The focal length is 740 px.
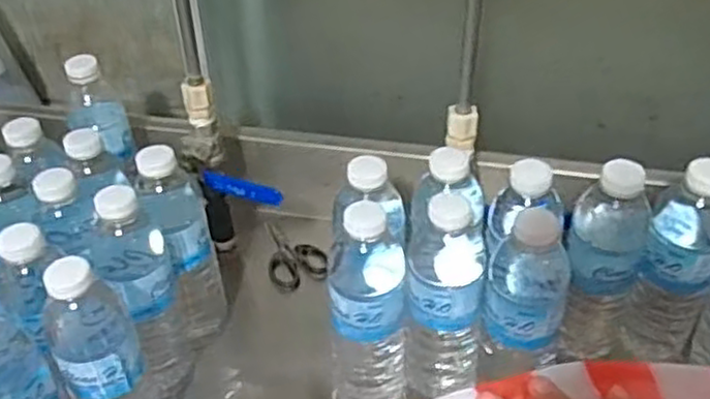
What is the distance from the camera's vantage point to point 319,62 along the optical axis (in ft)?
2.834

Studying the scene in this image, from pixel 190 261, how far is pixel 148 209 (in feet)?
0.214

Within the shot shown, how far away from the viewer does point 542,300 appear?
21.38 inches

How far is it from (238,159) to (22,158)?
247 millimetres

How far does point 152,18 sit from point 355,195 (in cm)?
46.2

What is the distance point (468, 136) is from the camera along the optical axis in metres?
0.646

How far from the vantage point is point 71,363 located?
1.695 ft

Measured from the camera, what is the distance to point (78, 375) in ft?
1.701

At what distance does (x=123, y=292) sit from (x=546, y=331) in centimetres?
32.9

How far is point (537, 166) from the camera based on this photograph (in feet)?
1.873

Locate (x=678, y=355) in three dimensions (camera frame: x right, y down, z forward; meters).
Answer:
(0.287, 0.138, 0.662)

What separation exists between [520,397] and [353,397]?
0.274m

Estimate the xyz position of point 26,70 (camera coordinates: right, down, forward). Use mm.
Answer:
(-442, -173, 981)

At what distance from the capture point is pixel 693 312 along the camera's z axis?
65.4cm

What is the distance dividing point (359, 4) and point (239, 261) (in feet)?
1.039

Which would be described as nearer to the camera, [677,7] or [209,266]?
[209,266]

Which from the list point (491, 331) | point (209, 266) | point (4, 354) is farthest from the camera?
point (209, 266)

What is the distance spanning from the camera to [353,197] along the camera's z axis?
59.2cm

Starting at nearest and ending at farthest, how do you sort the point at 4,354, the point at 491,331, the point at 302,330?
the point at 4,354
the point at 491,331
the point at 302,330

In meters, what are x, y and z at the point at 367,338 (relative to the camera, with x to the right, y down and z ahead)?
(0.010, 0.108, 0.571)

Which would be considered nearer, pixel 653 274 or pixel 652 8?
pixel 653 274

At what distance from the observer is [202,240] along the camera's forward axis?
25.54 inches

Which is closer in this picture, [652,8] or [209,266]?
[209,266]
